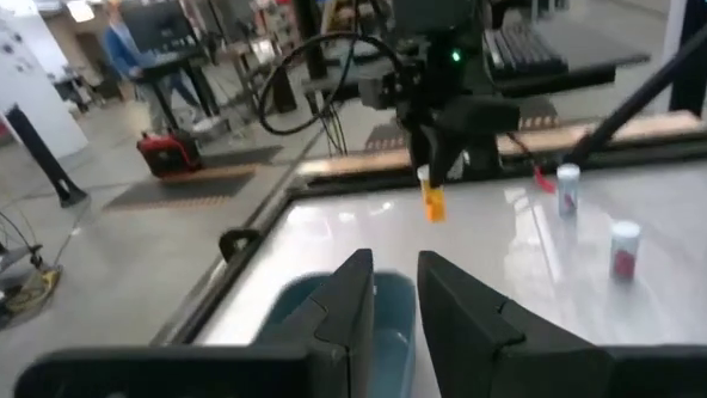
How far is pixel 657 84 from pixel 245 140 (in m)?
3.846

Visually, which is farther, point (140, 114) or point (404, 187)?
point (140, 114)

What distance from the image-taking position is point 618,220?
1.573 feet

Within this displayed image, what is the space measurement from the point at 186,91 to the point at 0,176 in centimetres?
235.0

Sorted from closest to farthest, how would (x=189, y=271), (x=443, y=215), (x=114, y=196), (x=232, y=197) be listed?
(x=443, y=215), (x=189, y=271), (x=232, y=197), (x=114, y=196)

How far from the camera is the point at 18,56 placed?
4049 mm

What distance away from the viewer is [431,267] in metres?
0.091

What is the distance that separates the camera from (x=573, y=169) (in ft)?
1.644

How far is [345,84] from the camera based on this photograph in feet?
3.063

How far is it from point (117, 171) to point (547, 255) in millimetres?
4681

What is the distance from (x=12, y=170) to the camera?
448.3cm

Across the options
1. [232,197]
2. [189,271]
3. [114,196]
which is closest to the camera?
[189,271]

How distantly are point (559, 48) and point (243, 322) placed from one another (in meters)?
0.945

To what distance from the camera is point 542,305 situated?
0.402 m

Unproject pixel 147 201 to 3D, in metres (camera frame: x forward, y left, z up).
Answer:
(3.278, 1.735, -0.020)

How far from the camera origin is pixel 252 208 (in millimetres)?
2674

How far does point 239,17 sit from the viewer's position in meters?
4.252

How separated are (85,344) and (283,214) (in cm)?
180.1

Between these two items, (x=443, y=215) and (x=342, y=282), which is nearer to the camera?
(x=342, y=282)

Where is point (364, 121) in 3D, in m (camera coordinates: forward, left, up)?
(3.476, -0.102, 0.697)

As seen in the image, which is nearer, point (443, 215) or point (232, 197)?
point (443, 215)

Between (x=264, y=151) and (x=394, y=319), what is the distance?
337.3 centimetres

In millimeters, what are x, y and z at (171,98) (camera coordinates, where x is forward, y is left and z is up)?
(4174, 1957, 1079)
